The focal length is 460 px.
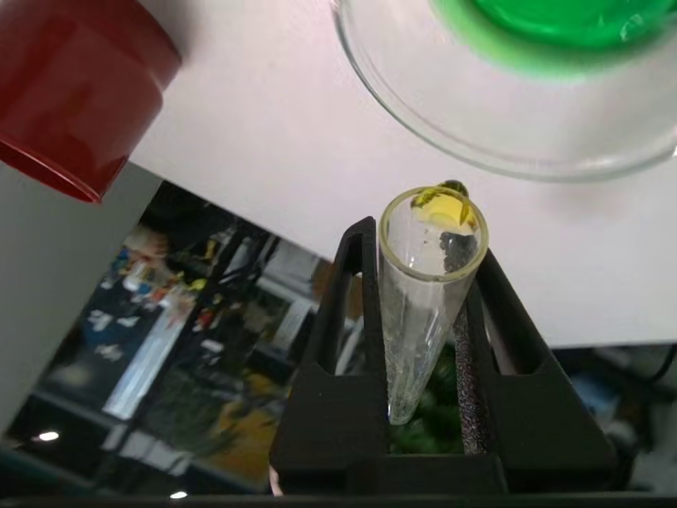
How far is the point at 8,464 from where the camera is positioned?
3463mm

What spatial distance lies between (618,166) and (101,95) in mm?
215

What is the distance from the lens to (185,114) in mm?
331

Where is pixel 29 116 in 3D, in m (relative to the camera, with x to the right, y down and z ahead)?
(-0.128, -0.057, 0.198)

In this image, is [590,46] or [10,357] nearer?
[590,46]

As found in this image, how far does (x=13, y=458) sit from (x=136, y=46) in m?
4.25

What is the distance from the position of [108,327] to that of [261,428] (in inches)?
58.69

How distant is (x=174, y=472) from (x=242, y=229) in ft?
7.51

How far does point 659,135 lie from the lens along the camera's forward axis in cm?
10.4

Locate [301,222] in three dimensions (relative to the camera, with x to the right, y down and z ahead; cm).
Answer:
(-3.4, -3.0, 44.3)

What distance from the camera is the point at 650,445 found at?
226.0cm

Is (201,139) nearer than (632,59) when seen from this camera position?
No

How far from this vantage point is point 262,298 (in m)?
2.93

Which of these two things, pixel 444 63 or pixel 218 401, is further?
pixel 218 401

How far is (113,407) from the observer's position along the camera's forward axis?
353.5 centimetres

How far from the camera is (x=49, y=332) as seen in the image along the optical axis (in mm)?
804

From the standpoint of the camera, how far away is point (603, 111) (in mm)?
125
